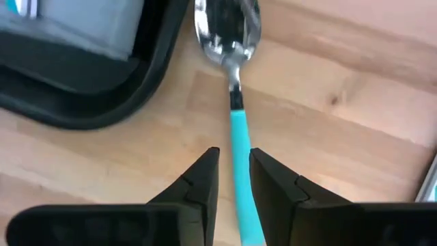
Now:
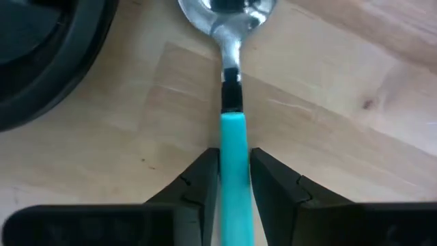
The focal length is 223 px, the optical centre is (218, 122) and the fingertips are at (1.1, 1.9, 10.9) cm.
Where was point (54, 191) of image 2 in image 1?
[131, 168]
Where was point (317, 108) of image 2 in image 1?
[298, 106]
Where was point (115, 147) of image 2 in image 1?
[167, 138]
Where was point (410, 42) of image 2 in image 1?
[356, 57]
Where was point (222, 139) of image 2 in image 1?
[231, 128]
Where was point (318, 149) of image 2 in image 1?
[302, 136]
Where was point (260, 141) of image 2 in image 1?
[260, 131]
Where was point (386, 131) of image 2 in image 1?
[352, 119]
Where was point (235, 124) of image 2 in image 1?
[239, 117]
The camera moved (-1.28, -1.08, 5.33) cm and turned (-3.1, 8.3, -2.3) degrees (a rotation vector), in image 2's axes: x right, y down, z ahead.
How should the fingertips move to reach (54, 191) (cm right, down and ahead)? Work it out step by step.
In image 1: (131, 168)
Lens distortion: small
Without the rotation = (131, 168) rotated by (3.1, -8.3, 2.3) degrees = (91, 154)
Shift in x = 91 - 54 = 37 px
Pixels from centre = 91 - 218 = -127 px
Depth = (focal length × move right - pixels from centre × move ahead) / shift = (223 × (-1.28) - (-127) × 5.33) / 37 = (-285.44 - (-676.91)) / 37 = 391.47 / 37 = 10.6 cm
Right of the camera ≈ -7.9 cm
Down from the camera ≈ 3.4 cm
From the fingertips = (right, down, depth) - fingertips = (-7.9, 3.4, 10.6) - (1.1, 1.9, 10.9) = (-9.0, 1.5, -0.3) cm
Is that point where the fingertips would close? no
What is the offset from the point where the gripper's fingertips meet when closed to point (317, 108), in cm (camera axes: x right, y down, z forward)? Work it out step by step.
In image 1: (298, 106)
Lens distortion: small
Without the rotation = (298, 106) rotated by (3.1, -8.3, 2.3) degrees = (264, 97)
Shift in x = 264 - 317 = -53 px
Pixels from centre = 264 - 218 = 46 px
Depth = (focal length × move right - pixels from centre × move ahead) / shift = (223 × (-1.28) - 46 × 5.33) / (-53) = (-285.44 - 245.18) / (-53) = -530.62 / (-53) = 10.0 cm
Right of the camera = (x - centre x) × depth / focal length = (317 - 218) × 10.0 / 223 = 4.4 cm
Down from the camera = (y - centre y) × depth / focal length = (108 - 122) × 10.0 / 223 = -0.6 cm
From the fingertips = (right, down, depth) - fingertips = (4.4, -0.6, 10.0) - (1.1, 1.9, 10.9) = (3.3, -2.5, -0.9) cm
Is that point where the fingertips would close? no
